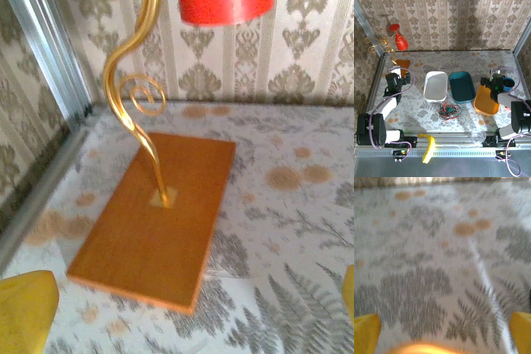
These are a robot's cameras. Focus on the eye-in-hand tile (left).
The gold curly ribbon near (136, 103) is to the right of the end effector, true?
No
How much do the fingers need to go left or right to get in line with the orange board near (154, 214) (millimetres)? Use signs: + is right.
-43
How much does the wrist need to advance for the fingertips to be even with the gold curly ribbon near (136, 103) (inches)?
15.6
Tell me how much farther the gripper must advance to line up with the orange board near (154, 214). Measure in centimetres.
18.2
